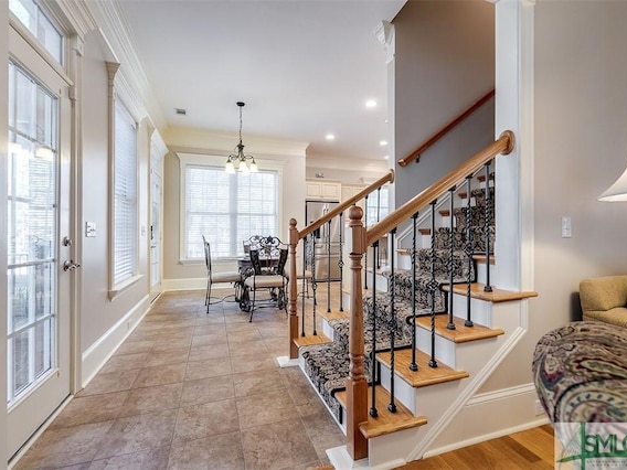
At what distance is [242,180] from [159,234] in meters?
1.81

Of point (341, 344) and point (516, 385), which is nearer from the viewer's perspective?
point (516, 385)

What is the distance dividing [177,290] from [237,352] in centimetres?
330

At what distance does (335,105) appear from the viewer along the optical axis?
14.0ft

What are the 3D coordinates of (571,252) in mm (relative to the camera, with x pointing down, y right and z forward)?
(102, 1537, 1738)

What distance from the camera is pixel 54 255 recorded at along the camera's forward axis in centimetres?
177

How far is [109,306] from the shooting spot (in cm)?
262

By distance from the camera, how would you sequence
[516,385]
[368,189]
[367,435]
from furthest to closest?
[368,189], [516,385], [367,435]

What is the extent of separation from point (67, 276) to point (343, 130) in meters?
4.53

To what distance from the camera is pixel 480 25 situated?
2.92m

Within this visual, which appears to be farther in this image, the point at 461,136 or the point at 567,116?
the point at 461,136

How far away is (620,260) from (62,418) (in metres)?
3.56

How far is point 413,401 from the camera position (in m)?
1.40

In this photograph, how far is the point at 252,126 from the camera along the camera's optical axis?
201 inches

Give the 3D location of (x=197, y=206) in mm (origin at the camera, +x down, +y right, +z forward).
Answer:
(-540, -2231, 5597)

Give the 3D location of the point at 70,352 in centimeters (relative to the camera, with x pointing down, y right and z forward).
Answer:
(76, -158, 190)

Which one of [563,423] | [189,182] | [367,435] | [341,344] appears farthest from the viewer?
[189,182]

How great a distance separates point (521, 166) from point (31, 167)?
105 inches

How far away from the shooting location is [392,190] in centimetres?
270

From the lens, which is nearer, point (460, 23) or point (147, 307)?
point (460, 23)

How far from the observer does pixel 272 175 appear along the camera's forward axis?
5971 millimetres

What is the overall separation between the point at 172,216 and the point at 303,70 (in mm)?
3623

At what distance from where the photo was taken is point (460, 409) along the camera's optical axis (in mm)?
1482
